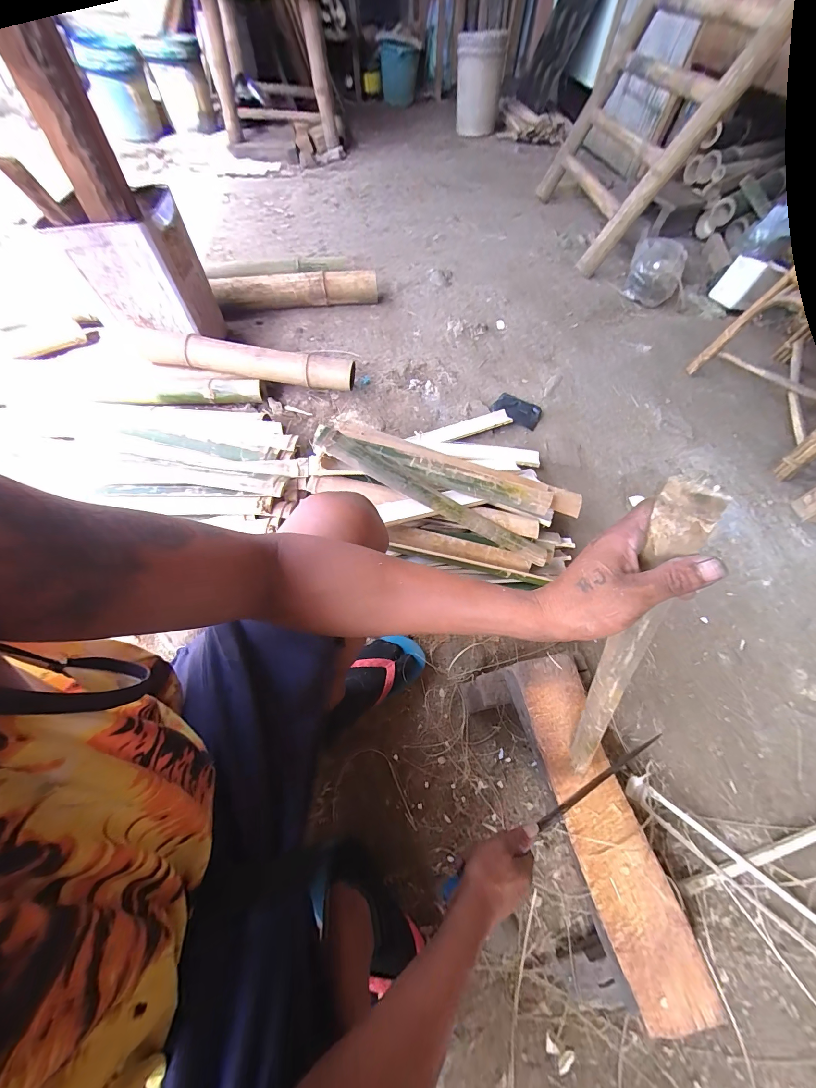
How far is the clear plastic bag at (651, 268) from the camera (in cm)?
133.4
